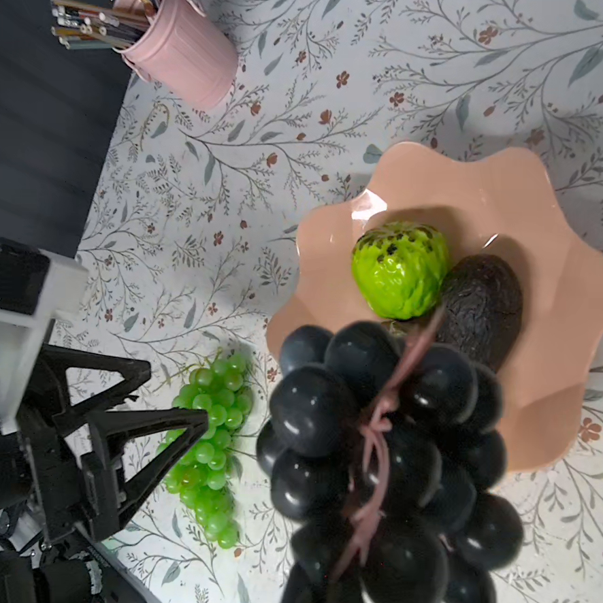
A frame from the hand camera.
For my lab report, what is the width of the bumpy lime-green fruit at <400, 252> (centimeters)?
roughly 7.0 centimeters

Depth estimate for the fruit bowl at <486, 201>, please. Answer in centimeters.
The fruit bowl at <486, 201> sits about 34.4 centimeters away.

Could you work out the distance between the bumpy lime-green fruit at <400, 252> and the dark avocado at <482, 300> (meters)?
Looks like 0.065 meters.

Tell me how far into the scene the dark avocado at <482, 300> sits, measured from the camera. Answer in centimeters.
Roughly 30.7 centimeters from the viewpoint.

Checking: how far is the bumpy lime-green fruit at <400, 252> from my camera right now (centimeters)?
Roughly 32.9 centimeters from the viewpoint.

